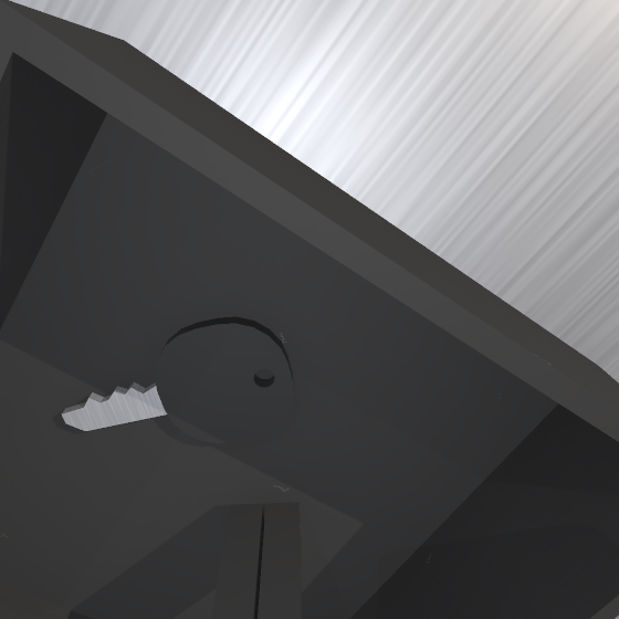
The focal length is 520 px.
the key located at (205, 385) z-depth (centimetres) = 9.8
the tray located at (377, 384) distance to camera (centimetres) = 10.2
distance camera to the surface at (322, 270) (centimetres) = 9.3
